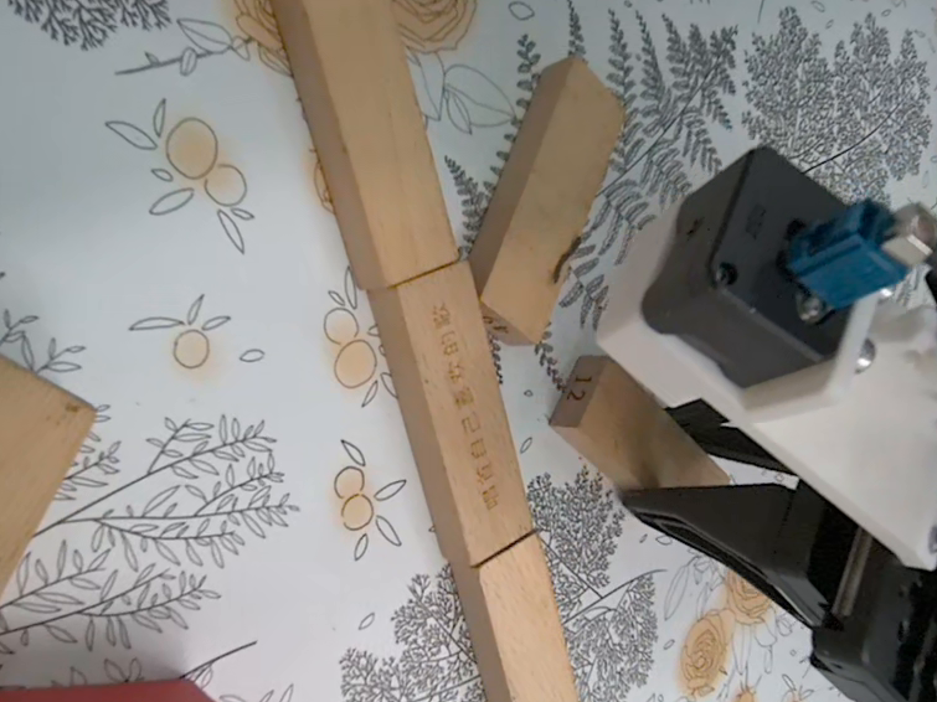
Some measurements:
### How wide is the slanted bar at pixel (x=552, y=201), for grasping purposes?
29 mm

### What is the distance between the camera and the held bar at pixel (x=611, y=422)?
264 mm

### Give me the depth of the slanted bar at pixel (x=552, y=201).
239 mm

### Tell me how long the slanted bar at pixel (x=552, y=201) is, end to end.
78 mm

